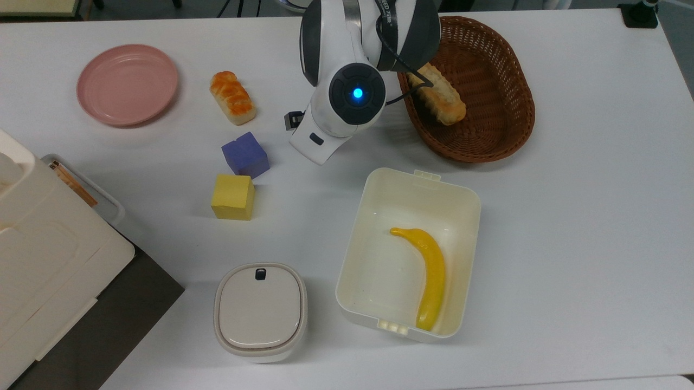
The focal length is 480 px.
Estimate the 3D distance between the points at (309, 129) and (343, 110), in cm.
14.3
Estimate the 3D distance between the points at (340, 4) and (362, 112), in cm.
14.0
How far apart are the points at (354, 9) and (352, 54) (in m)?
0.067
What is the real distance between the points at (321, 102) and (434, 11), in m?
0.190
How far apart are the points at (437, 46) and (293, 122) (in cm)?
27.6
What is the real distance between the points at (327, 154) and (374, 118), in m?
0.141
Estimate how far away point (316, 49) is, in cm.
59.8
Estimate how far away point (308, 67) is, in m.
0.613
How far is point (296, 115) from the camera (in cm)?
80.3
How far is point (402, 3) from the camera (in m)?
0.607
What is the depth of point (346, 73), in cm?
56.1
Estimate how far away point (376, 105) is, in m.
0.577
